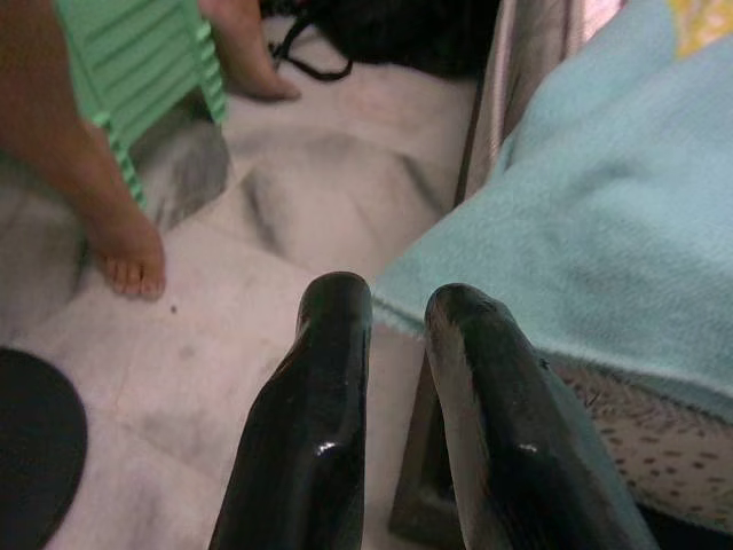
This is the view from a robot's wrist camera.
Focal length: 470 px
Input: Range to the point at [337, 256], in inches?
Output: 29.0 inches
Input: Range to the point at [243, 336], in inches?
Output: 25.8 inches
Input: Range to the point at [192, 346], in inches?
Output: 25.4 inches
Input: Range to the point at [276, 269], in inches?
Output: 28.1 inches
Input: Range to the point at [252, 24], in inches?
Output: 31.9 inches
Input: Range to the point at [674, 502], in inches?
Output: 12.1 inches
